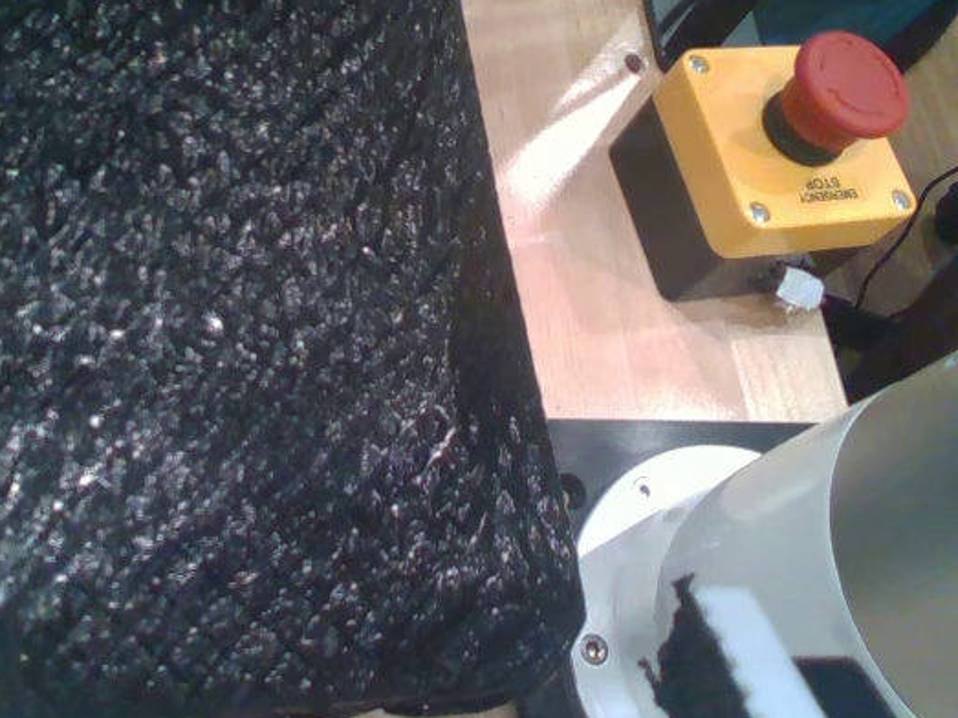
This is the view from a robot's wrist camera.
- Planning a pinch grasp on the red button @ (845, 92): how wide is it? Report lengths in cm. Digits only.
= 3.7
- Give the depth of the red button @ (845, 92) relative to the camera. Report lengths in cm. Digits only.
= 34.2
